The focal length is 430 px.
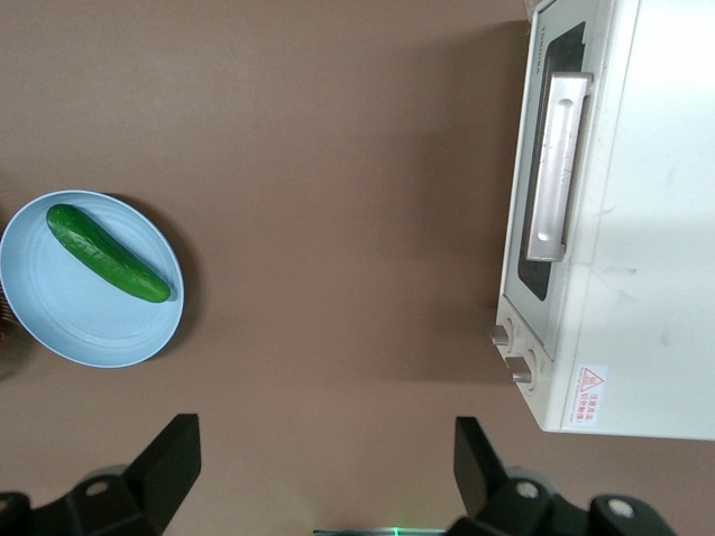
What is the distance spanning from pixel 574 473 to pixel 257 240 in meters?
0.543

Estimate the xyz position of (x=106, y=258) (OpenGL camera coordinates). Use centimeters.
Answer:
(-29.6, 1.1, -50.9)

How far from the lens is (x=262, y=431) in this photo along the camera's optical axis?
607mm

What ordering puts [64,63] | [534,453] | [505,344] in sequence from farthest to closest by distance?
[534,453] → [64,63] → [505,344]

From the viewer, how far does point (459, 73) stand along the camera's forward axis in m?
0.471

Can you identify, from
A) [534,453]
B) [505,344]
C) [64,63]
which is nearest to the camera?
[505,344]

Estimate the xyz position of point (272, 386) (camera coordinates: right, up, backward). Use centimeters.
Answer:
(-11.5, -16.0, -58.6)

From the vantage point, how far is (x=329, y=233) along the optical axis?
526mm

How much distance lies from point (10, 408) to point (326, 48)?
0.651 metres

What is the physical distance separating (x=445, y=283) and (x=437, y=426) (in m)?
0.208

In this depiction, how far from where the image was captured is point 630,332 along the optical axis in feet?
1.059

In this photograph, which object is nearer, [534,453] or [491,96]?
[491,96]

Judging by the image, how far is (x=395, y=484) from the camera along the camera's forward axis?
0.622m

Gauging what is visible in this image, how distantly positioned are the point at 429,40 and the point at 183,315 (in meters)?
0.444

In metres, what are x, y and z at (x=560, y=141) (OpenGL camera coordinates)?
(0.144, 0.090, -0.304)

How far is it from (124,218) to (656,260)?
547 millimetres

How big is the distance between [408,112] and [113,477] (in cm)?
45.8

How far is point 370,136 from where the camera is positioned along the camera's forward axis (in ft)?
1.617

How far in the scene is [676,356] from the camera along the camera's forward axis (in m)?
0.326

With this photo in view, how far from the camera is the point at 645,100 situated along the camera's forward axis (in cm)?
27.8

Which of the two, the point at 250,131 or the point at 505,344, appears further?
the point at 250,131

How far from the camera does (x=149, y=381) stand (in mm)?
593

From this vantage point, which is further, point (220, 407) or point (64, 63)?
point (220, 407)
